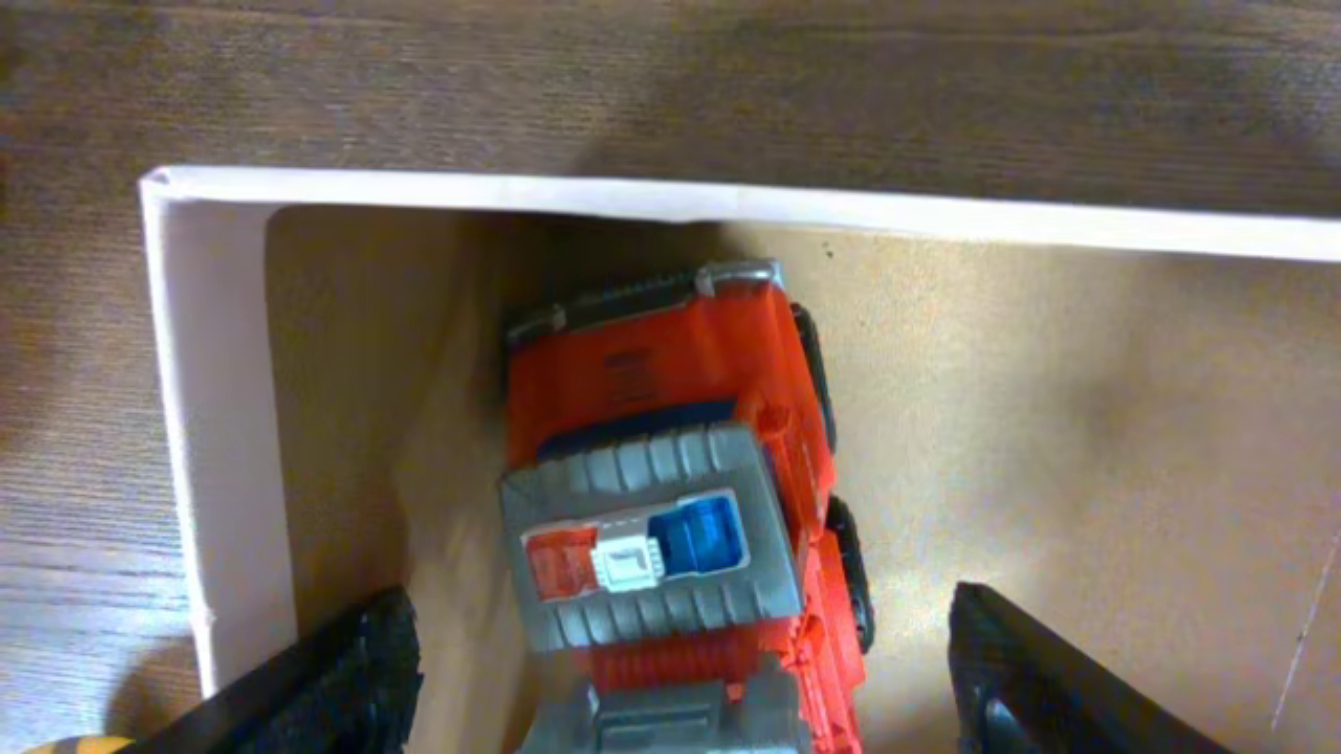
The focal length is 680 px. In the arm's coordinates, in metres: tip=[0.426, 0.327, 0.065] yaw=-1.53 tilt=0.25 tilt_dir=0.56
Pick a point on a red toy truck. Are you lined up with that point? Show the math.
Red toy truck: at (671, 482)
Spot straight below the gripper: (663, 622)
Offset right in the image: about 0.001 m
Offset up in the image: about 0.019 m
Image right, in the arm's axes = (cos(yaw), sin(yaw)) = (cos(-1.53), sin(-1.53)) = (0.041, -0.999)
Image up, in the arm's axes = (-sin(yaw), cos(yaw)) = (0.999, 0.041)
Move = offset right * image right + offset up * image up = 0.001 * (0.041, -0.999) + 0.019 * (0.999, 0.041) = (0.019, 0.000) m
Target = tip + move = (0.426, 0.327) + (0.019, 0.000) = (0.445, 0.327) m
Distance to move = sqrt(0.019^2 + 0.000^2) = 0.019 m
Lined up (within 0.02 m)? 0.019 < 0.02, so yes
